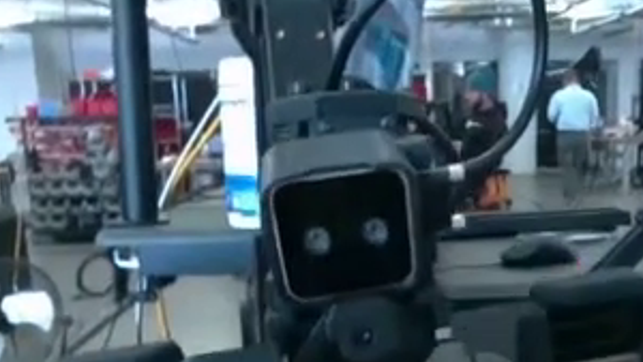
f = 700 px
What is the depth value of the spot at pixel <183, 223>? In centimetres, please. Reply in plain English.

In camera coordinates, the spot at pixel <183, 223> has a depth of 99.1 centimetres.

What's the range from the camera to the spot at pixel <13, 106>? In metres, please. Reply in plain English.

The range from the camera to the spot at pixel <13, 106> is 5.202 metres.

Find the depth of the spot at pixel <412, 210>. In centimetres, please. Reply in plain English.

The camera sees the spot at pixel <412, 210> at a depth of 21.4 centimetres.

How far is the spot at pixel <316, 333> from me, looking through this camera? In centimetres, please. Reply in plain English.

In this image, the depth of the spot at pixel <316, 333> is roughly 21.3 centimetres.

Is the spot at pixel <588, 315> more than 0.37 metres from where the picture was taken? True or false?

false

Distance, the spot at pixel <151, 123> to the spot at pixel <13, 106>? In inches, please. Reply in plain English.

Going straight from the spot at pixel <151, 123> to the spot at pixel <13, 106> covers 181.3 inches.

